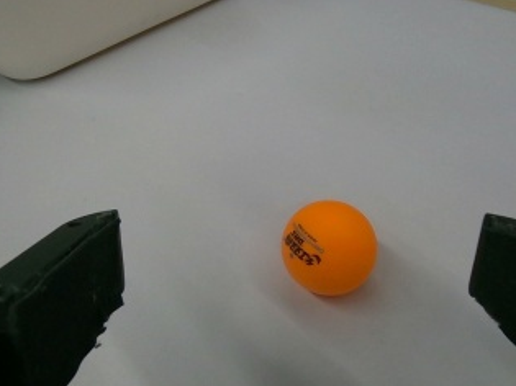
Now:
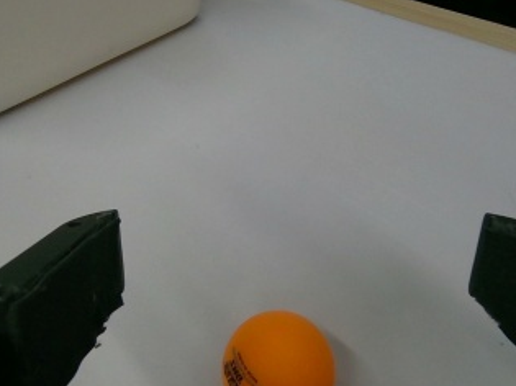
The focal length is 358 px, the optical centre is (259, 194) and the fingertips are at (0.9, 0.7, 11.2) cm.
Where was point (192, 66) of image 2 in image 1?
[233, 29]
